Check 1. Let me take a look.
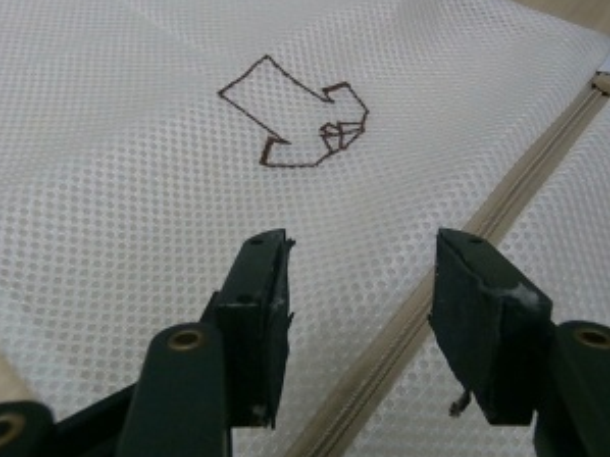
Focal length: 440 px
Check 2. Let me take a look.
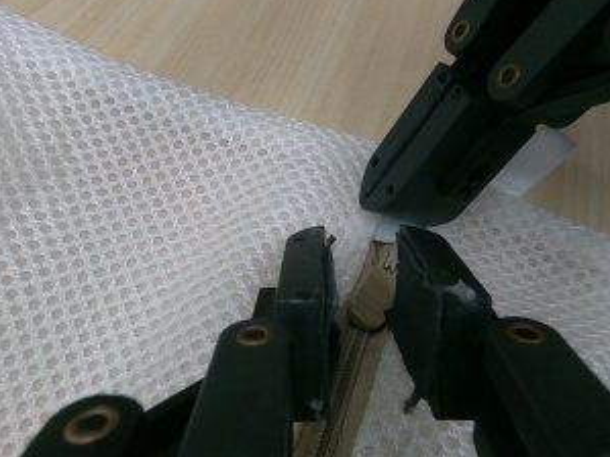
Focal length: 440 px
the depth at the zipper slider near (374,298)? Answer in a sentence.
The zipper slider near (374,298) lies at roughly 10.7 cm from the camera.
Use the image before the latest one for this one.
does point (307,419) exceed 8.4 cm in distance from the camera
Yes.
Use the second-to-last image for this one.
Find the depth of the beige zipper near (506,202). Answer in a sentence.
The camera is separated from the beige zipper near (506,202) by 18.3 cm.
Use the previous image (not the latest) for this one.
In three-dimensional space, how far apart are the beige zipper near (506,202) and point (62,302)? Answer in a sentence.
distance from the beige zipper near (506,202) to point (62,302) is roughly 17.5 cm
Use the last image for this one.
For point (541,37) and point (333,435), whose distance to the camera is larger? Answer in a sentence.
Checking point (541,37) against point (333,435), the farther from the camera turns out to be point (333,435).
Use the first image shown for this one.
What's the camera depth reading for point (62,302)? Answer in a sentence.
The estimated depth of point (62,302) from the camera is 15.6 cm.
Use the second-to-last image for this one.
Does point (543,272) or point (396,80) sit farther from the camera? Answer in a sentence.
Ranking point (543,272) and point (396,80) by depth, the farther comes out as point (396,80).
